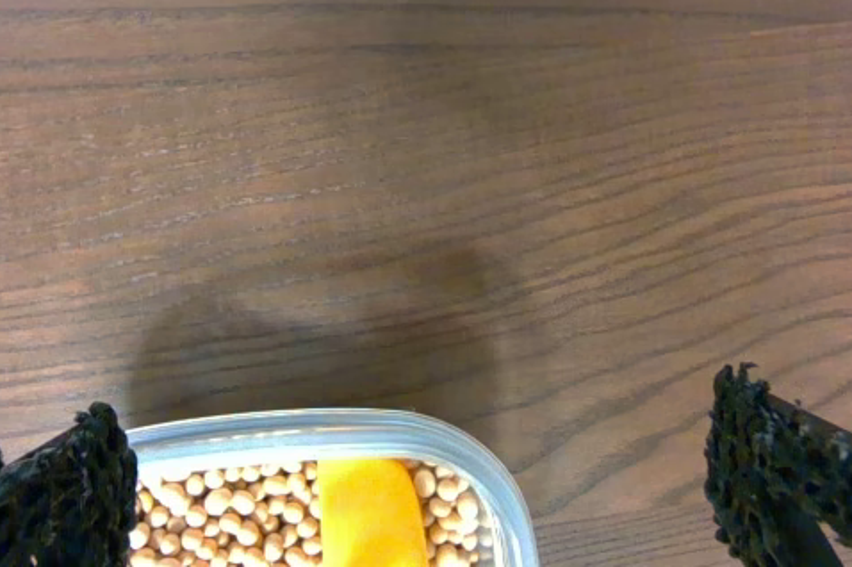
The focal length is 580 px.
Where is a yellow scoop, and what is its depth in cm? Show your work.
Location: (369, 505)
Opposite edges: (323, 513), (421, 513)
Apparent size = 421 - 323 = 98 px
True size ~ 3.0 cm
Distance = focal length * true size / apparent size = 580 * 3.0 / 98 = 17.8 cm
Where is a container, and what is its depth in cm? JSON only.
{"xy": [307, 434], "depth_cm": 16.2}
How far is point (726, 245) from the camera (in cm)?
24.4
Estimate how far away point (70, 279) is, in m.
0.227
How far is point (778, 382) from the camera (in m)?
0.245
